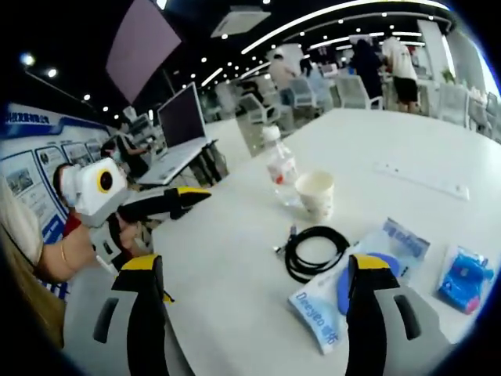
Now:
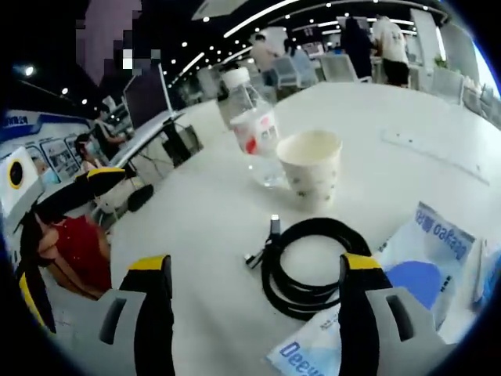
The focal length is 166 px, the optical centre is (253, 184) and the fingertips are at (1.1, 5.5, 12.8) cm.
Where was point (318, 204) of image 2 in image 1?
[319, 218]
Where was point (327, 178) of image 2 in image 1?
[325, 202]
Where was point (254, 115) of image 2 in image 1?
[282, 160]
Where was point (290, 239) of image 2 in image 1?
[302, 238]
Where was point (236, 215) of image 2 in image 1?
[266, 223]
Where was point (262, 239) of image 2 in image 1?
[285, 238]
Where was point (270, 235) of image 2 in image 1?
[290, 235]
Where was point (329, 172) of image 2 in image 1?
[327, 197]
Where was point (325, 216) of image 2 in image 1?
[323, 225]
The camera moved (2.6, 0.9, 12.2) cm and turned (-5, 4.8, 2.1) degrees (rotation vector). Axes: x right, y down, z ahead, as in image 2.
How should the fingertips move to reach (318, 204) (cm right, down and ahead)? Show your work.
Same point in image 1: (319, 218)
Lens distortion: too large to triangulate
Depth ≈ 18.2 cm
Right of the camera ≈ 7.6 cm
Down from the camera ≈ 2.3 cm
Offset = (right, down, depth) − fingertips = (7.6, 2.3, 18.2) − (1.1, 5.5, 12.8) = (6.5, -3.2, 5.4) cm
Between the fingers? no
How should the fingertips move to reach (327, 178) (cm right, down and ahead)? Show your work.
Same point in image 1: (325, 202)
Lens distortion: too large to triangulate
Depth ≈ 15.5 cm
Right of the camera ≈ 7.4 cm
Down from the camera ≈ -0.6 cm
Offset = (right, down, depth) − fingertips = (7.4, -0.6, 15.5) − (1.1, 5.5, 12.8) = (6.3, -6.1, 2.7) cm
Between the fingers? no
